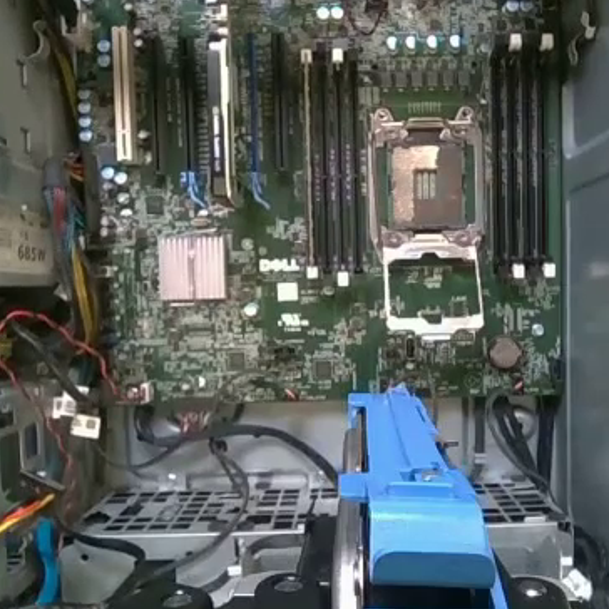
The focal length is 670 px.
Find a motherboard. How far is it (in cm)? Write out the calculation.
Position in the image: (320, 143)
Opposite edges: (87, 173), (558, 163)
Apparent span = √((558 - 87)² + (173 - 163)²) = 471 px
Physical span ≈ 31.5 cm
Depth = focal length × physical span / apparent span = 670 × 31.5 / 471 = 44.8 cm
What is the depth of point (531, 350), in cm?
45.8
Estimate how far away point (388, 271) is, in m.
0.45
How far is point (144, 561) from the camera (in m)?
0.36
